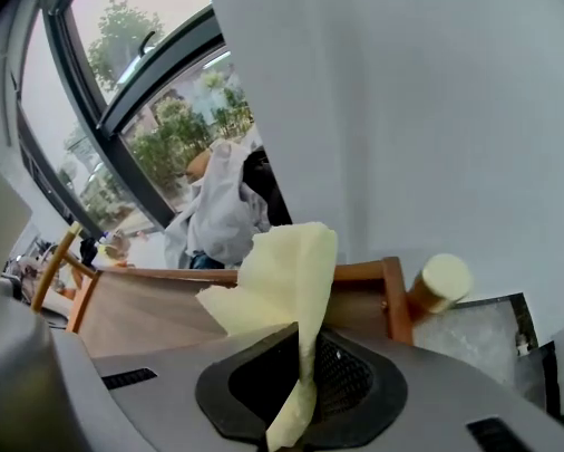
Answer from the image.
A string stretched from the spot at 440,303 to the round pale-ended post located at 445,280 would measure 1.1 cm.
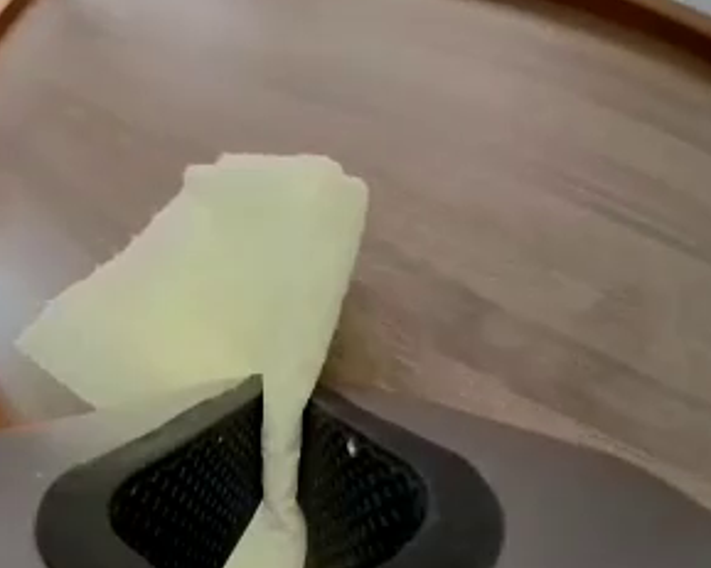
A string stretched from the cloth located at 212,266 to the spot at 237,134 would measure 5.8 cm.
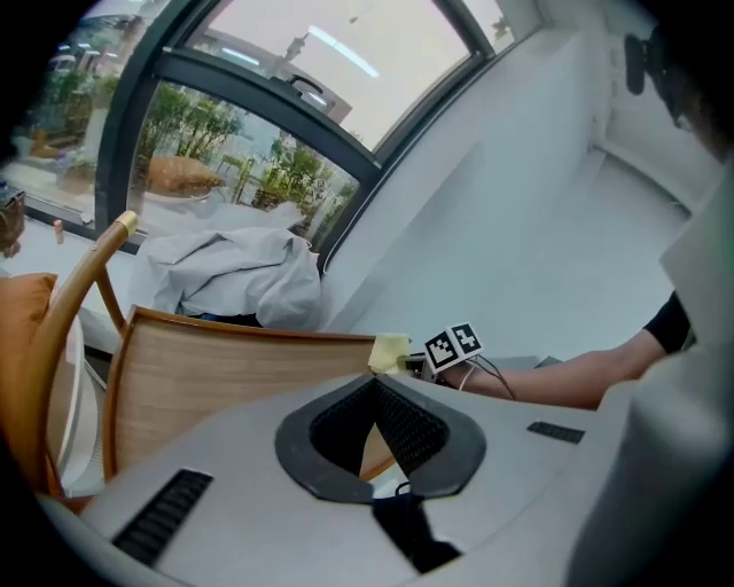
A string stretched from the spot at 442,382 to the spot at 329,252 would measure 61.4 cm.
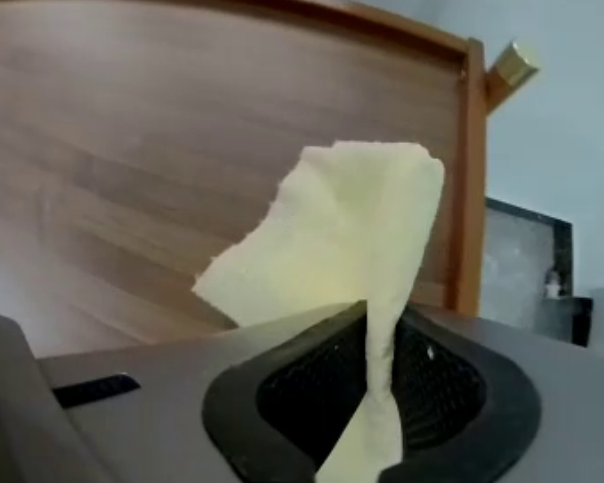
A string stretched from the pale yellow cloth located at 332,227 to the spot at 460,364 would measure 7.8 cm.
